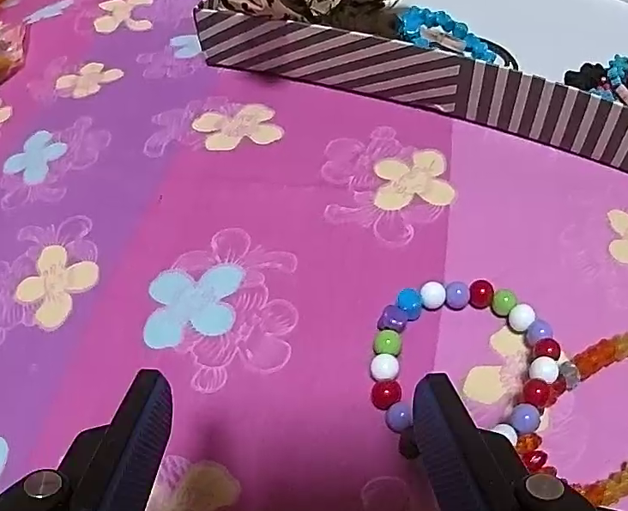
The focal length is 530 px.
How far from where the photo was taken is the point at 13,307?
195 mm

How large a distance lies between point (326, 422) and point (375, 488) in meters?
0.03

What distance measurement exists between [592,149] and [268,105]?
0.16 meters

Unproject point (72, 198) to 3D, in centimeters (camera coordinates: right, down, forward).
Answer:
(-11.4, -2.7, 23.1)

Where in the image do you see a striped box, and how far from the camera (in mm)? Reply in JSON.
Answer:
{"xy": [468, 88], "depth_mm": 233}

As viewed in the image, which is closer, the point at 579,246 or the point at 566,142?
the point at 579,246

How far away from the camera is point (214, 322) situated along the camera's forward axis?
0.19 m

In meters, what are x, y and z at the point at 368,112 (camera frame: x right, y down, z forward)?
(0.028, -0.071, 0.258)

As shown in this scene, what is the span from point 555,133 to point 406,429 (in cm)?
15.9

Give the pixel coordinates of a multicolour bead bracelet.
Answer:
[455, 349]

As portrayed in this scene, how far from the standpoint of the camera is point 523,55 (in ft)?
0.94

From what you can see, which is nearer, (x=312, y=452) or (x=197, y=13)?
(x=312, y=452)

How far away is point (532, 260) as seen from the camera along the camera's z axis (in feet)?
0.66

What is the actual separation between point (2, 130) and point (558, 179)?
1.001ft

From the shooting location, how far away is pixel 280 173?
234mm

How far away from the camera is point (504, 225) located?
0.695 ft

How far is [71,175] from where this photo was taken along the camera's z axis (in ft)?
0.79

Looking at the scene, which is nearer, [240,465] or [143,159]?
[240,465]

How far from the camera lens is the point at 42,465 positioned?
15.5 centimetres
